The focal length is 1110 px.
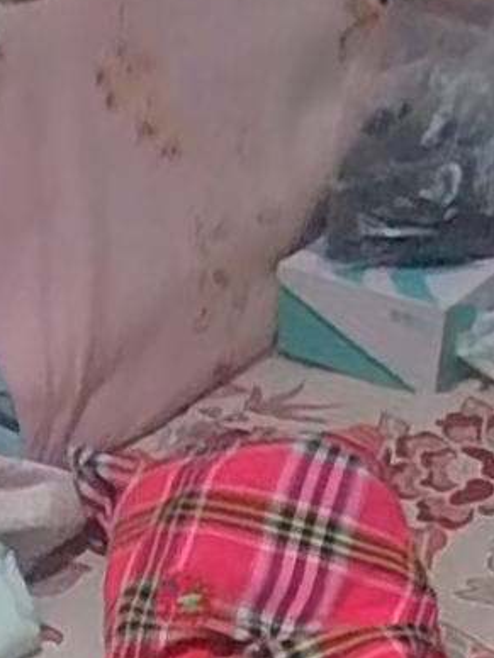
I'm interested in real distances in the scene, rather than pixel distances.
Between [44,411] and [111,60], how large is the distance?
366 mm

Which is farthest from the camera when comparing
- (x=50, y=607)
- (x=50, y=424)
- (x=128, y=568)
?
(x=50, y=424)

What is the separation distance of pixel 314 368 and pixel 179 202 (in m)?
0.247

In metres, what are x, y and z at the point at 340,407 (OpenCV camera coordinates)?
(0.106, 0.091, 1.280)

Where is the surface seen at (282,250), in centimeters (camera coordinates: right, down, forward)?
(4.0, -8.8, 132.8)

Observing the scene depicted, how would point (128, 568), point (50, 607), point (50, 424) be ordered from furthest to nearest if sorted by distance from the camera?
point (50, 424) → point (50, 607) → point (128, 568)

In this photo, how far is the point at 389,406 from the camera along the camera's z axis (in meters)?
1.267

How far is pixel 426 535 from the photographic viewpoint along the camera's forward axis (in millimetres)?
1039

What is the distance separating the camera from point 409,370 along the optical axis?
1.270 meters

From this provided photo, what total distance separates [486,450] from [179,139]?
46.3cm

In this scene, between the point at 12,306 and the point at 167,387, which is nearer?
the point at 12,306

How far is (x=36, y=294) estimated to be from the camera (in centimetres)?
115.0

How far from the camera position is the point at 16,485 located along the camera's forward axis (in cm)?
105.8

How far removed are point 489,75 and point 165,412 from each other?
1.695 feet

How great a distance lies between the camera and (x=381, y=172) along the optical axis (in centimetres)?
133.0

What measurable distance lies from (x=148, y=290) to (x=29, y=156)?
200 mm

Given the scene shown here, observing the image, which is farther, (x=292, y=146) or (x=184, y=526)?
(x=292, y=146)

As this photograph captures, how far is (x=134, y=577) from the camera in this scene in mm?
849

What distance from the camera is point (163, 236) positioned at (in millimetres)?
1259

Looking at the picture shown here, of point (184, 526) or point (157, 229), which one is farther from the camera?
point (157, 229)

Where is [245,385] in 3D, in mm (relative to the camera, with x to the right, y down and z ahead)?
(-2, 67, 1303)

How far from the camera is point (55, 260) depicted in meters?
1.176

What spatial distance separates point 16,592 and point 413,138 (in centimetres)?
72.3
